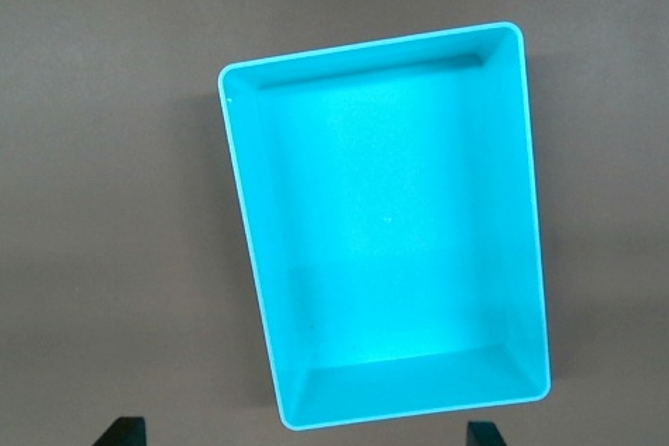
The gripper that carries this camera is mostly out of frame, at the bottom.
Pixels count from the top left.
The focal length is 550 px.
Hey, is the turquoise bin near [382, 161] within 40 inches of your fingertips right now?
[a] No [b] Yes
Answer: b
